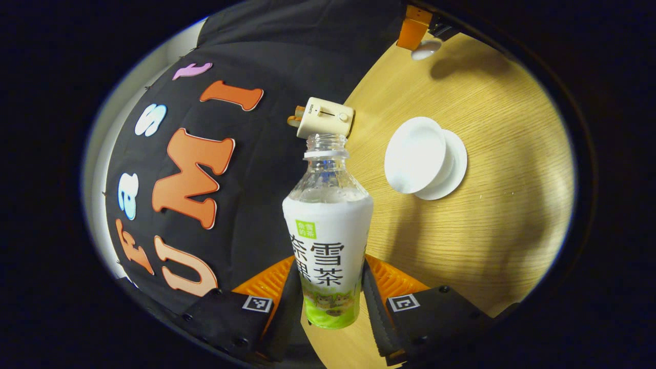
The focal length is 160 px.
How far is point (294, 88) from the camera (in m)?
0.690
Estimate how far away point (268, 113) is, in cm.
63.8
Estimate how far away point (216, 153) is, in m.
0.534
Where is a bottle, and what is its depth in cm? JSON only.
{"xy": [329, 203], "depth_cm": 8.8}
